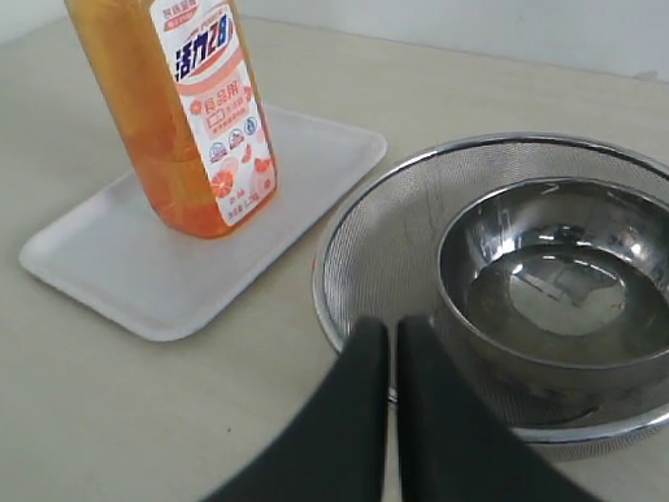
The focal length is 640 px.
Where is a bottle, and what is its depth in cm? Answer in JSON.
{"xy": [148, 1], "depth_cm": 37.0}
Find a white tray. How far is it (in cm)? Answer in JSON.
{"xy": [160, 281], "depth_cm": 45.7}
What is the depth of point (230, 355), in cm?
39.2
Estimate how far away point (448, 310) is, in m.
0.32
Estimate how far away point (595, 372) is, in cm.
27.0
